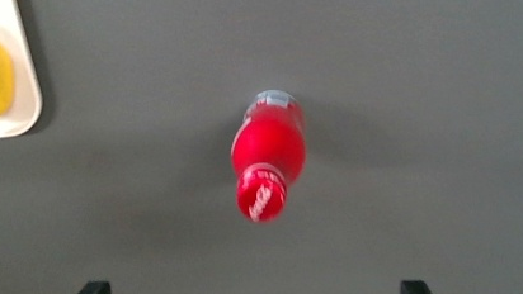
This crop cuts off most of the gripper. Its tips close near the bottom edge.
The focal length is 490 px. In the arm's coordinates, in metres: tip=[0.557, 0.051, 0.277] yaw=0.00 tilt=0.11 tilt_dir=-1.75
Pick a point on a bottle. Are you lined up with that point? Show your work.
Bottle: at (268, 152)
Where the gripper would land: (268, 166)
Gap right in the image ≈ -0.001 m
Gap up in the image ≈ 0.002 m
Image right, in the arm's axes = (cos(yaw), sin(yaw)) = (cos(0.00), sin(0.00)) = (1.000, 0.000)
Image up, in the arm's axes = (-sin(yaw), cos(yaw)) = (0.000, 1.000)
Move = gap right × image right + gap up × image up = -0.001 × (1.000, 0.000) + 0.002 × (0.000, 1.000) = (-0.001, 0.002) m
Goal = tip + move = (0.557, 0.051) + (-0.001, 0.002) = (0.556, 0.053) m
Distance to move = √((-0.001)² + 0.002²) = 0.002 m
Lined up (within 0.02 m)? 0.002 < 0.02, so yes
